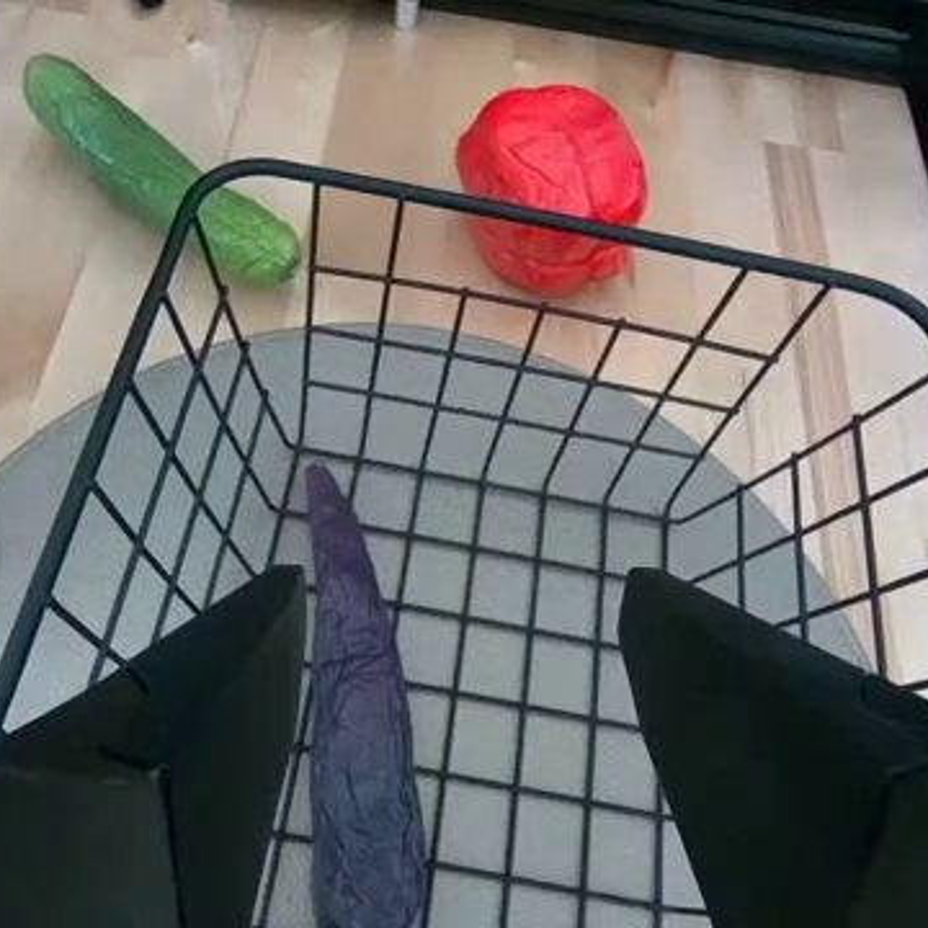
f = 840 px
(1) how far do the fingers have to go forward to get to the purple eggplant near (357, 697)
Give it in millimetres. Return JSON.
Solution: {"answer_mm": 132}
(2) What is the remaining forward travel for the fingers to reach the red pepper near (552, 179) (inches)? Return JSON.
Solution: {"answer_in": 10.8}
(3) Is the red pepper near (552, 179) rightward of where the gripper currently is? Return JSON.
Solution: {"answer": true}
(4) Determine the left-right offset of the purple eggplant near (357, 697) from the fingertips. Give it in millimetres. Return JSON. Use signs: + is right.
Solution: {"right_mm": -19}
